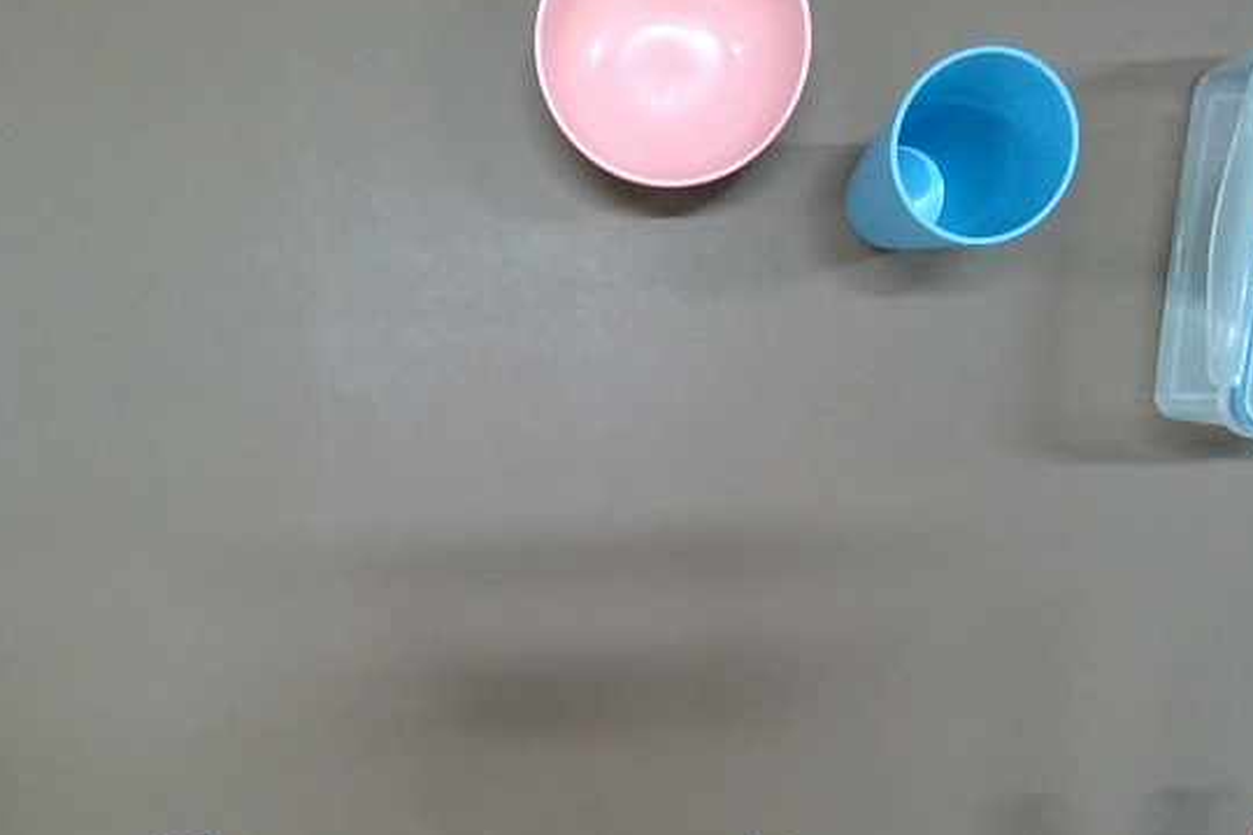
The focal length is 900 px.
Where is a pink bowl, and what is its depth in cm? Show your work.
Pixel: (675, 68)
Endpoints: (540, 81), (805, 81)
Span in pixels = 805 − 540 = 265 px
Actual span ≈ 13.0 cm
Distance = focal length × actual span ÷ span in pixels = 900 × 13.0 ÷ 265 = 44.2 cm
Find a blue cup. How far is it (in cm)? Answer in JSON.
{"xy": [970, 150], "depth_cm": 45.9}
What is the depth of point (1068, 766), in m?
0.549
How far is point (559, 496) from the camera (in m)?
0.525
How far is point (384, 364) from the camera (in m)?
0.514
